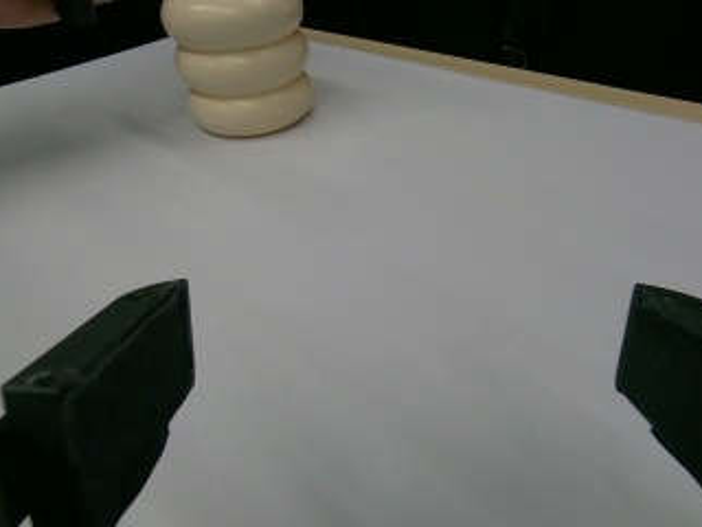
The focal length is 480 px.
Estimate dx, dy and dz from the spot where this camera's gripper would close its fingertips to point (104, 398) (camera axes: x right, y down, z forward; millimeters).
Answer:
(-44, 12, -48)

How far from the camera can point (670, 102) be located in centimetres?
42.8

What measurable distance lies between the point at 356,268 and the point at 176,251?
0.347 feet

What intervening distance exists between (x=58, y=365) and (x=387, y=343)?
0.16 metres

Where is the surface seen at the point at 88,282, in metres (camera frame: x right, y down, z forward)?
(-0.142, 0.010, 0.258)

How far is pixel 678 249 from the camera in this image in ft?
0.79

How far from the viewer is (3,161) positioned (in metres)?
0.38

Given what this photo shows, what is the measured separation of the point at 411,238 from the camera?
10.46 inches

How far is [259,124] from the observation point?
0.37 m

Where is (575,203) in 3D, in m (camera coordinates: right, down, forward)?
(0.133, -0.036, 0.280)

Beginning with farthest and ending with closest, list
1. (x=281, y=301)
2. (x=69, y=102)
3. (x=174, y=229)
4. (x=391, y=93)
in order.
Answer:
(x=69, y=102)
(x=391, y=93)
(x=174, y=229)
(x=281, y=301)

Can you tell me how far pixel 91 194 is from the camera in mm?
330

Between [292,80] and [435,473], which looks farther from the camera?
[292,80]

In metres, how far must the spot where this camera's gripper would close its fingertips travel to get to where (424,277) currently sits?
0.13

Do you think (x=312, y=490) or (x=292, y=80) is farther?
(x=292, y=80)

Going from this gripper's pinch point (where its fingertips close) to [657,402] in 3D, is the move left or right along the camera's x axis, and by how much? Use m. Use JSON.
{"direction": "right", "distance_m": 0.042}

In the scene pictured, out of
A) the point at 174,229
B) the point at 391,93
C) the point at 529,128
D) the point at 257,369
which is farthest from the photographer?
the point at 391,93

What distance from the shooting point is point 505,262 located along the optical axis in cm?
24.5

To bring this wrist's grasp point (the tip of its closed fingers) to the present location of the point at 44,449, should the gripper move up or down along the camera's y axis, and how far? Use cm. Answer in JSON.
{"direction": "down", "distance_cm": 1.7}

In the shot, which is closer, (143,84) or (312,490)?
(312,490)

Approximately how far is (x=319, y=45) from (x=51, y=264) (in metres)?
0.40

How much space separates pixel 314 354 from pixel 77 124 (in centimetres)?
35.3

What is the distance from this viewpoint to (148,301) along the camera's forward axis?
0.264 feet

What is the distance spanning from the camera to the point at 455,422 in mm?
179

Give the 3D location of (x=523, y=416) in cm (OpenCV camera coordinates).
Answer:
(6.5, 5.8, 17.9)

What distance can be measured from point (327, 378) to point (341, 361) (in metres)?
0.01

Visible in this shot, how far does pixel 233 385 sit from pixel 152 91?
0.38 meters
